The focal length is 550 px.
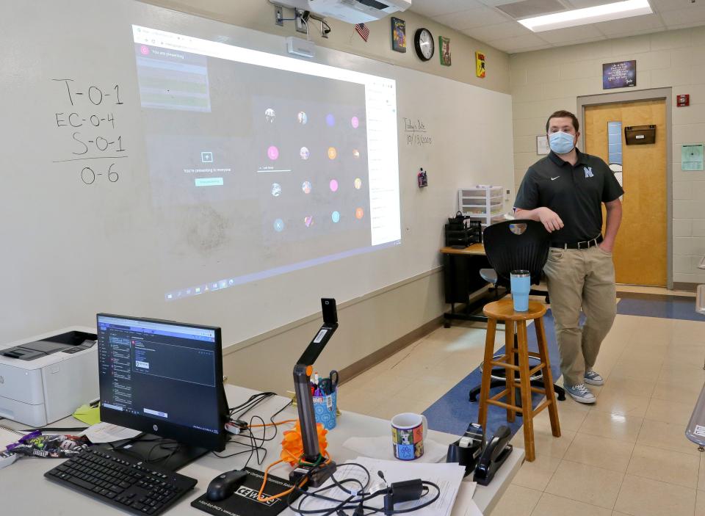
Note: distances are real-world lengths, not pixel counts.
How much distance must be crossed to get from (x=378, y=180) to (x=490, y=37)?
266 cm

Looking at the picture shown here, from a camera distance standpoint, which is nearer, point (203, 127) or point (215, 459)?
point (215, 459)

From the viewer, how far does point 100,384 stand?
1.77 metres

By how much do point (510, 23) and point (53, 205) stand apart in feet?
15.0

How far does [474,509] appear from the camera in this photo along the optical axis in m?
1.27

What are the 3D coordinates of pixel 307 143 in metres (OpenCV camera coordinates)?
(-0.29, -0.72, 3.49)

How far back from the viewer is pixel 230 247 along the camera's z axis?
3016mm

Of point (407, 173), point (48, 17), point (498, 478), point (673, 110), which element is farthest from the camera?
point (673, 110)

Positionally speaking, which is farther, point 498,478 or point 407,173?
point 407,173

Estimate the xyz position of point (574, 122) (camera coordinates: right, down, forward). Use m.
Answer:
(1.32, -0.81, 3.28)

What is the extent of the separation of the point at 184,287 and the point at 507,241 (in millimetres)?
1845

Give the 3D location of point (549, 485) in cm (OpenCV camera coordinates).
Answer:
(92, 107, 259)

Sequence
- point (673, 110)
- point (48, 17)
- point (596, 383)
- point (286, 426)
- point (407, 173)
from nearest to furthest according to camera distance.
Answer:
point (286, 426) < point (48, 17) < point (596, 383) < point (407, 173) < point (673, 110)

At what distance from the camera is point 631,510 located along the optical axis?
7.70 feet

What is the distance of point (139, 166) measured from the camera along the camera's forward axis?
8.38 ft

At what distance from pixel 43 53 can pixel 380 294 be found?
2.81m

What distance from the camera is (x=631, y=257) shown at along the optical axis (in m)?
6.44

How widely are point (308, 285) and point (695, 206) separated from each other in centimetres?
469

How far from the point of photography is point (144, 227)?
102 inches

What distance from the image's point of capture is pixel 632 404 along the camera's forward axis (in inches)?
133

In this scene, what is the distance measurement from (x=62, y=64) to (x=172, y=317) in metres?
1.22

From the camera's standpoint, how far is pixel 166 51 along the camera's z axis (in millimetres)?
2648

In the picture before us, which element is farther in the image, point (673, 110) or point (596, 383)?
point (673, 110)
